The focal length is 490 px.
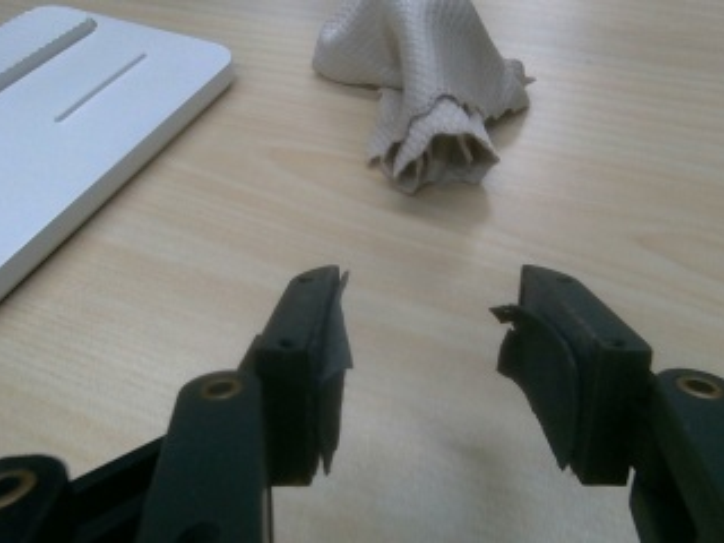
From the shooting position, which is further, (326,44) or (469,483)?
(326,44)

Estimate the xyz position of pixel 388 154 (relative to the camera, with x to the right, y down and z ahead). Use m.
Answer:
(0.010, -0.044, 0.187)

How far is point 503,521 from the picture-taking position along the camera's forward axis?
0.117m

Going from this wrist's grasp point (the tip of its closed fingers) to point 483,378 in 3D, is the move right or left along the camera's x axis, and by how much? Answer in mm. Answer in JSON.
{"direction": "right", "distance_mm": 21}

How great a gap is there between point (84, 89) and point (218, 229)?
0.338 ft

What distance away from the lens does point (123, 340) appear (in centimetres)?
15.7

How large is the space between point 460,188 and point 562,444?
128 mm

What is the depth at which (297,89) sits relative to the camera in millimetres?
242

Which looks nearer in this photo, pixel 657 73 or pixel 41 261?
pixel 41 261

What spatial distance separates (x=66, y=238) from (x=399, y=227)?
4.83 inches

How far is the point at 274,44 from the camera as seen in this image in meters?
0.271

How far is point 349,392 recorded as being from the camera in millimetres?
141

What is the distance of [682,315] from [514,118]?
11.1cm

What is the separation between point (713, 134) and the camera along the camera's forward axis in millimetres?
202

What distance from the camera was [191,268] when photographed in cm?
17.4

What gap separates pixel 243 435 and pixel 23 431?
0.384 feet

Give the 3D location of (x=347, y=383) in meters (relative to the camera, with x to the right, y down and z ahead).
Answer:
(-0.004, 0.032, 0.142)

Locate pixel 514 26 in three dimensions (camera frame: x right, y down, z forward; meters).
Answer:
(0.085, -0.137, 0.270)

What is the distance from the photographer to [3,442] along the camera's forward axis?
138 mm

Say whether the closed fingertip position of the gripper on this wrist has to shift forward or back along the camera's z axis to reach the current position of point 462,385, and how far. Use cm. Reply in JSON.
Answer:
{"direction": "forward", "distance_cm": 2.7}

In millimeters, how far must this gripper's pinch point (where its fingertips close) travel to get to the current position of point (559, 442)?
44

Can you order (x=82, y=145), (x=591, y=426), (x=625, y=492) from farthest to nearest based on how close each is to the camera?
(x=82, y=145) > (x=625, y=492) > (x=591, y=426)

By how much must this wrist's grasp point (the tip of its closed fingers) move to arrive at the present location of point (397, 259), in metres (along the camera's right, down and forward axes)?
(-0.002, -0.011, 0.058)

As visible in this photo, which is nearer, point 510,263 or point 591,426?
point 591,426

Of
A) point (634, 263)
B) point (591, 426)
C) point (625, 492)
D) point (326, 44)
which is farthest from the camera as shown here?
point (326, 44)

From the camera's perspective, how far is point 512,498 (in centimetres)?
12.0

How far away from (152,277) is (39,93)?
11.7 centimetres
